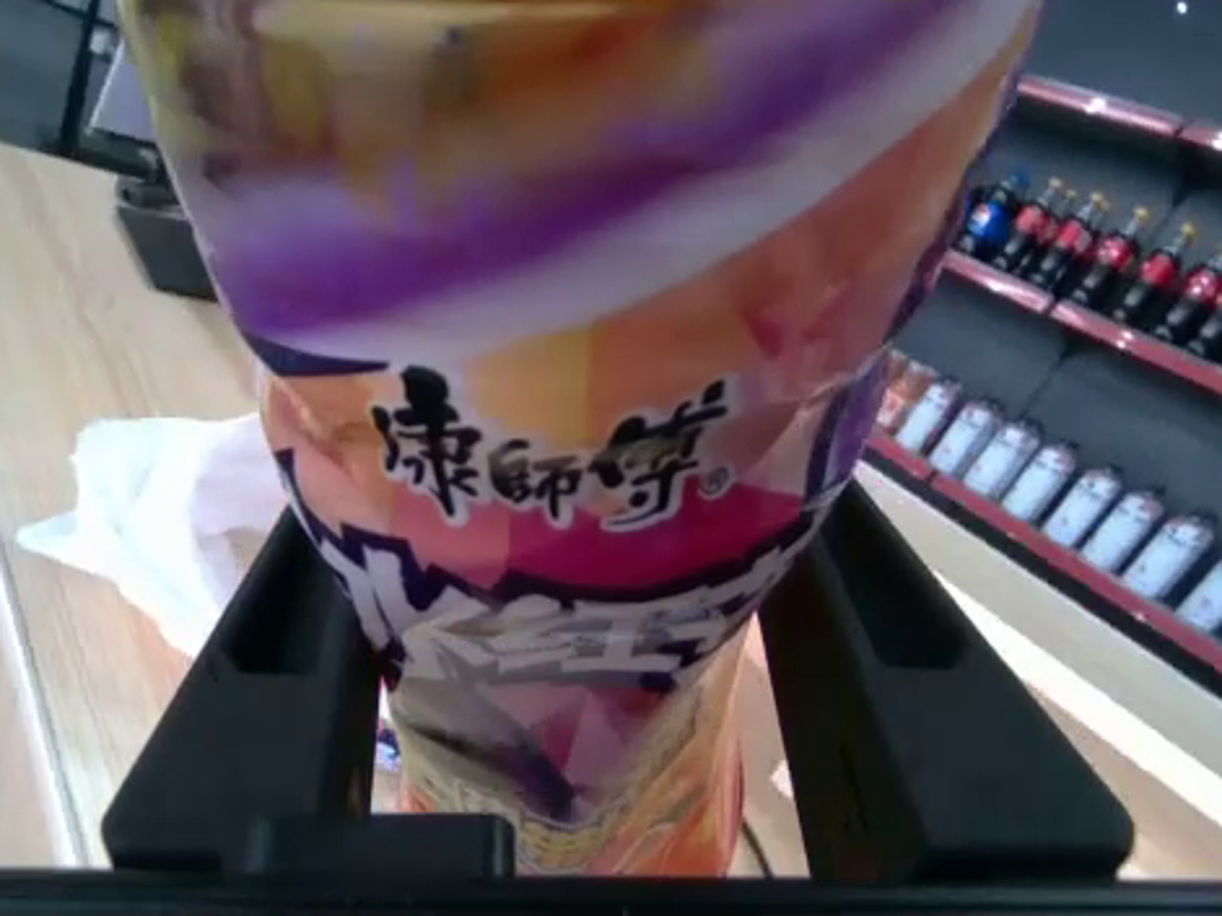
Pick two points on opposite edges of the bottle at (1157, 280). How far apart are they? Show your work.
Real size ≈ 26.3 cm
Edge pixels: (1129, 325), (1193, 227)
Size in pixels = √((1193 − 1129)² + (325 − 227)²) = 117 px
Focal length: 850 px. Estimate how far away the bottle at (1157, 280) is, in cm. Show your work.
Depth = focal length × real size ÷ size in pixels = 850 × 26.3 ÷ 117 = 191.1 cm
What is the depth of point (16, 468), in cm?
52.2
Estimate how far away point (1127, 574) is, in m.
1.681
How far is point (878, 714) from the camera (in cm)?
7.5
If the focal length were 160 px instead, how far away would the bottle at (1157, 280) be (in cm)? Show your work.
Depth = focal length × real size ÷ size in pixels = 160 × 26.3 ÷ 117 = 36.0 cm
